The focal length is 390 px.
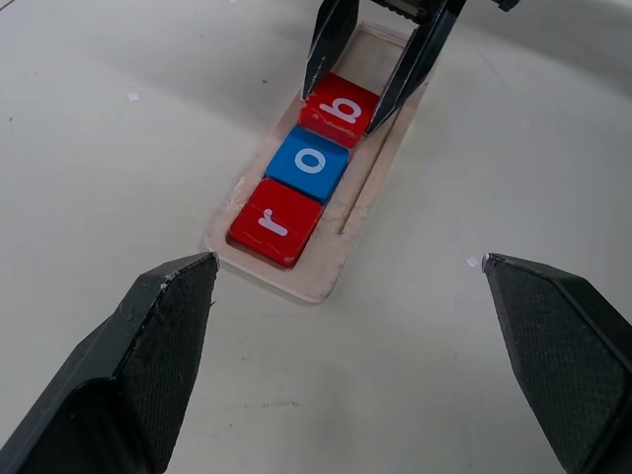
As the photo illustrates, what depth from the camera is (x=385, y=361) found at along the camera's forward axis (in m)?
0.157

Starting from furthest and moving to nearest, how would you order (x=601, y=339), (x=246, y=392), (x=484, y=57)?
1. (x=484, y=57)
2. (x=246, y=392)
3. (x=601, y=339)

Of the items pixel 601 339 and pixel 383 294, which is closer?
pixel 601 339

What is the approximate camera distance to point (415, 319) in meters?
0.165

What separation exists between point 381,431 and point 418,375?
0.026m

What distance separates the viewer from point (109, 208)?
174 millimetres

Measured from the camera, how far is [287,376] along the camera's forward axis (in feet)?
0.497

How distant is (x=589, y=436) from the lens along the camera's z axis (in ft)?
0.209

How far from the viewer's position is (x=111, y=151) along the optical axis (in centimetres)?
18.5

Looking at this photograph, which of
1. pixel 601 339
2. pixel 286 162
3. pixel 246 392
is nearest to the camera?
pixel 601 339

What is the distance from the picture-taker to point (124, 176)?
18.1 centimetres

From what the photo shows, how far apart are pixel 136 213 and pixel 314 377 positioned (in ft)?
0.347

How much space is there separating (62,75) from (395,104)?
0.170m

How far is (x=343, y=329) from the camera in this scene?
161 mm

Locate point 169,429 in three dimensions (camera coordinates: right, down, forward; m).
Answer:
(-0.027, 0.036, 0.072)

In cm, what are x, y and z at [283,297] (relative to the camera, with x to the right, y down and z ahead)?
(-1.3, 2.5, 16.3)

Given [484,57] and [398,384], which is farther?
[484,57]

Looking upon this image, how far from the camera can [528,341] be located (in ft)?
0.268

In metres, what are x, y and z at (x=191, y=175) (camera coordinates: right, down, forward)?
(-0.059, -0.030, 0.185)

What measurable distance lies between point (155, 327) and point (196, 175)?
5.13 inches

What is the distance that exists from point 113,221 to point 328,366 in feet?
0.369

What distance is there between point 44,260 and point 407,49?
18.4 cm
